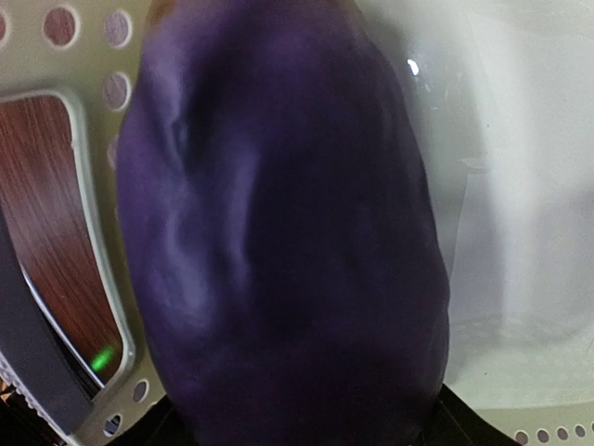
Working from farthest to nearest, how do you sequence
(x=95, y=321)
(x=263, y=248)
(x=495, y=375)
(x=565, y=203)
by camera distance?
(x=95, y=321) → (x=495, y=375) → (x=565, y=203) → (x=263, y=248)

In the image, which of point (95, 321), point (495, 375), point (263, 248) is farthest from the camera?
point (95, 321)

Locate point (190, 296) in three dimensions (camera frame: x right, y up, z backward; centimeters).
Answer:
(-1.9, -1.3, -5.1)

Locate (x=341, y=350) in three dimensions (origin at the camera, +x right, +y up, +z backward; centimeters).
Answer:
(0.7, -2.4, -5.5)

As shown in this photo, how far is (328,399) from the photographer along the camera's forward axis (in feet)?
0.179

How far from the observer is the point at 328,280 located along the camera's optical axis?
2.17 inches

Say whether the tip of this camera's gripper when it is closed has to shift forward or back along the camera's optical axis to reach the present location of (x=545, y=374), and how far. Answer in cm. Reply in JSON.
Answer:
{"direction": "forward", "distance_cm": 1.8}

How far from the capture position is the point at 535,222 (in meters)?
0.085

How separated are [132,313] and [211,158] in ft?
0.178

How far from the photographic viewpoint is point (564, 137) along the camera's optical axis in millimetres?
72

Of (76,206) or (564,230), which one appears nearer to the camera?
(564,230)

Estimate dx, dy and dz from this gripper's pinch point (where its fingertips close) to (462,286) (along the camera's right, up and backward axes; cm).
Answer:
(5.5, 3.1, -0.8)

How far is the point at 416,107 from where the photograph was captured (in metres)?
0.081

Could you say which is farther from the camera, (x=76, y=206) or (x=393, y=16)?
(x=76, y=206)

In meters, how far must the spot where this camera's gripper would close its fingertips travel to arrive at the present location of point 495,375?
0.093

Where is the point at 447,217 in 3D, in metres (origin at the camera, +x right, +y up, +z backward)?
(0.046, 0.001, -0.092)

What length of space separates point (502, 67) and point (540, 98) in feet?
0.051

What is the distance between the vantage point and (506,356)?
10.9 cm

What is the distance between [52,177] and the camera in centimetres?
12.4

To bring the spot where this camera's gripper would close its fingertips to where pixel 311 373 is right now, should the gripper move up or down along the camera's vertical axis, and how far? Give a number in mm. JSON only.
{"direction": "up", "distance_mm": 26}

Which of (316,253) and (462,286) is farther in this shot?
(462,286)

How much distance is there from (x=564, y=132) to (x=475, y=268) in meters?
0.055

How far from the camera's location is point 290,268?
53 millimetres

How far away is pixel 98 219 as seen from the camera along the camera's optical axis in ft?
0.198

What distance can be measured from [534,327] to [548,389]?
0.188 feet

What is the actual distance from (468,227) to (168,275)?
87 millimetres

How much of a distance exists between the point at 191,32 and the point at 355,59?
0.033 metres
